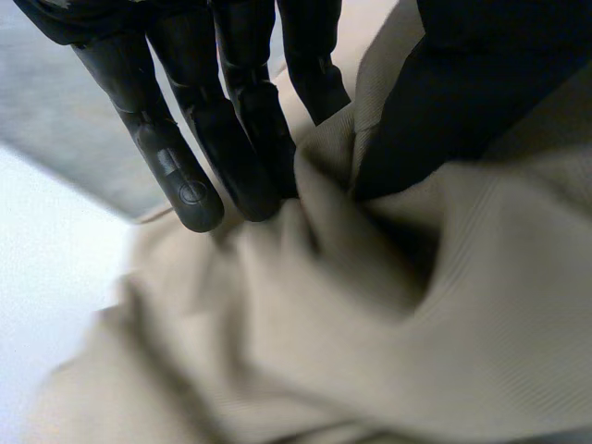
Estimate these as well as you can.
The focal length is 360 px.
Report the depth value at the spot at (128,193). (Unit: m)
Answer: ~0.51 meters
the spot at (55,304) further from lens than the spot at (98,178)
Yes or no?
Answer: No
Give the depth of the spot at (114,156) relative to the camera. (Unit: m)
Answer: ~0.49 meters
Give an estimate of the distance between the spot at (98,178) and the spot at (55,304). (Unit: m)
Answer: ~0.22 meters
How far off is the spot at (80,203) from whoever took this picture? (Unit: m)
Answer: ~0.46 meters
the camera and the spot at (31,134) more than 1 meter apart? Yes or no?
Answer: No
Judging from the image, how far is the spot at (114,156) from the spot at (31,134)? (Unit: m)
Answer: ~0.10 meters
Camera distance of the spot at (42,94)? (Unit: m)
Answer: ~0.45 meters
